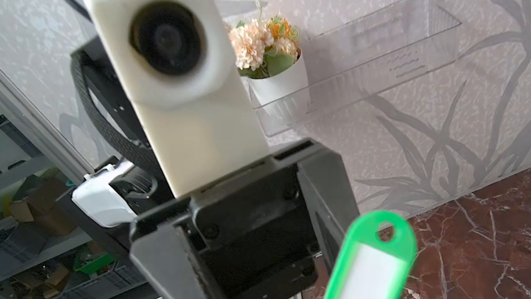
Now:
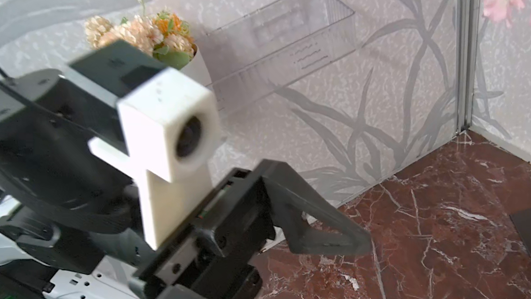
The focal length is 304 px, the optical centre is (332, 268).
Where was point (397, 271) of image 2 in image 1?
[465, 294]
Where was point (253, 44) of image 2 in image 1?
[350, 50]
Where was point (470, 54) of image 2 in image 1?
out of view
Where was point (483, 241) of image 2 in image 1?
out of view
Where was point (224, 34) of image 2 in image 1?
[325, 40]
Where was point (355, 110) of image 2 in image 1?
[440, 122]
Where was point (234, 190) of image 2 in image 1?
moved
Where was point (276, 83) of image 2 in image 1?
[367, 90]
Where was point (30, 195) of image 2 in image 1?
moved
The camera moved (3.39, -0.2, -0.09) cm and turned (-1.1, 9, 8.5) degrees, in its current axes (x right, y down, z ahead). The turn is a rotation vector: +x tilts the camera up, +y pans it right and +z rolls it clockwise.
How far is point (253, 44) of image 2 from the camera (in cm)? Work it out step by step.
In image 1: (350, 50)
Lens distortion: small, but non-square pixels can throw off triangulation
Depth ≈ 55.6 cm
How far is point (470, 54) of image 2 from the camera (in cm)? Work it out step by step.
In image 1: out of view, so can't triangulate
Depth ≈ 70.9 cm
